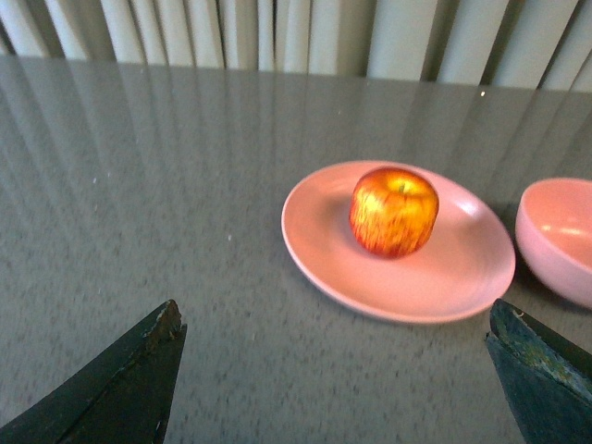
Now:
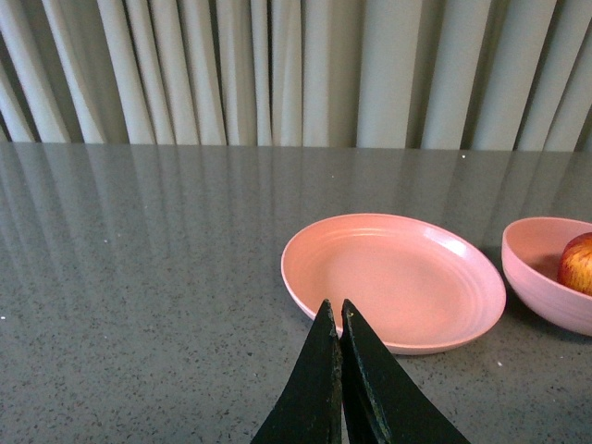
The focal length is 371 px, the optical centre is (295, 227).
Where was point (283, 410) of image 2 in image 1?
on the gripper
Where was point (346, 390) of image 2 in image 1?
on the gripper
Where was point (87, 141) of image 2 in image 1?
[68, 57]
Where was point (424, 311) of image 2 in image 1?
[428, 274]
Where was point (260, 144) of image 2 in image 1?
[261, 69]
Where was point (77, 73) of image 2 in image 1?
out of view
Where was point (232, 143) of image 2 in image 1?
[230, 66]
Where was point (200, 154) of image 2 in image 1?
[195, 79]
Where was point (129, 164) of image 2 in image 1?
[117, 87]
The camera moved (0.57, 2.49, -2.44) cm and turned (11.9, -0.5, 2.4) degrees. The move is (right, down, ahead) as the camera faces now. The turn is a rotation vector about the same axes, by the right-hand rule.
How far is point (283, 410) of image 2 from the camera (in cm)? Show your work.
In image 1: it moves with the camera, so can't triangulate
Estimated depth ≈ 6.3 cm
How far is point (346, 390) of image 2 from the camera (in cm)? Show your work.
In image 1: it moves with the camera, so can't triangulate
Estimated depth ≈ 8.1 cm
